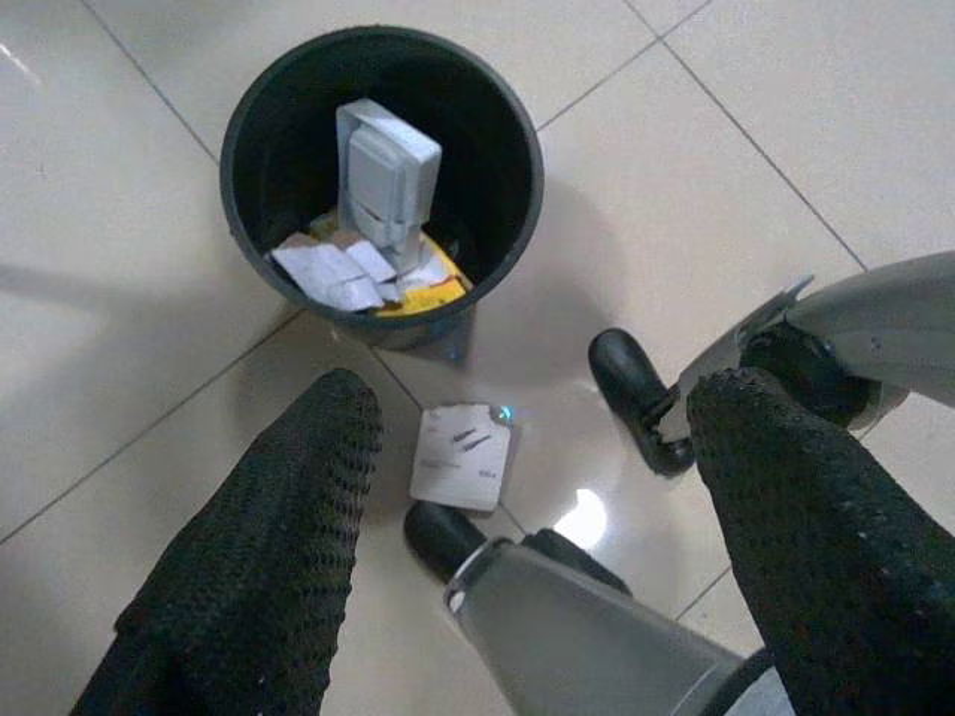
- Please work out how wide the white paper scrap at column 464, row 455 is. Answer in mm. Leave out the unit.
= 104
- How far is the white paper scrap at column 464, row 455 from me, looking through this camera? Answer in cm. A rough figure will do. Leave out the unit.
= 66
